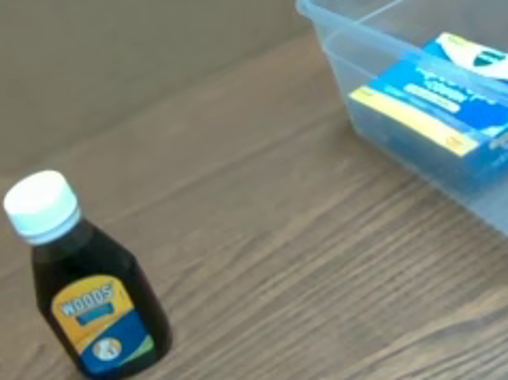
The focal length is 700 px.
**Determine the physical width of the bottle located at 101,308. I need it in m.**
0.048 m wide.

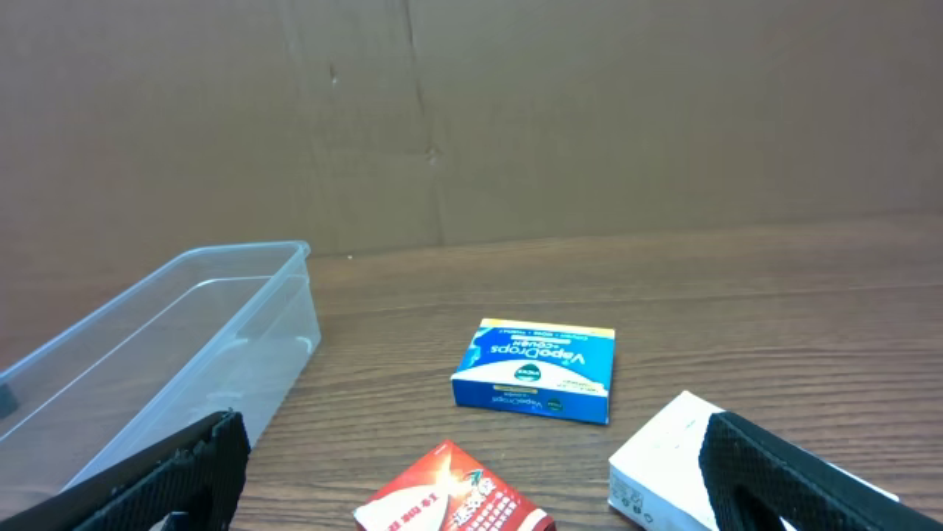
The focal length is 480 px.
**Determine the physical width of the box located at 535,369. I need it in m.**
0.112 m wide.

